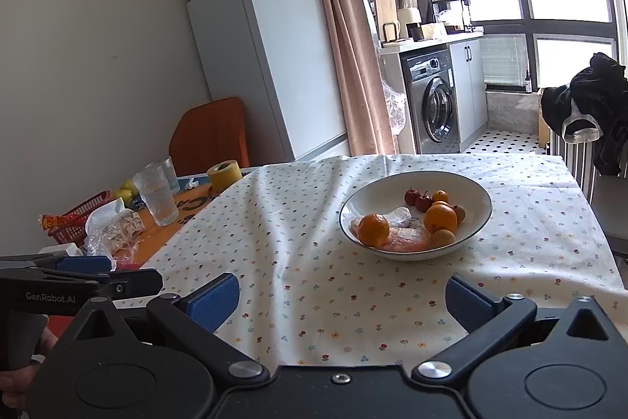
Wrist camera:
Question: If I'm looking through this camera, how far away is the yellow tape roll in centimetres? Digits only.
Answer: 72.3

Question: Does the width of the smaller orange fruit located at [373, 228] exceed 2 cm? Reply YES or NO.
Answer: YES.

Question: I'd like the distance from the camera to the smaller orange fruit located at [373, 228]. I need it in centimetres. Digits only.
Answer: 36.2

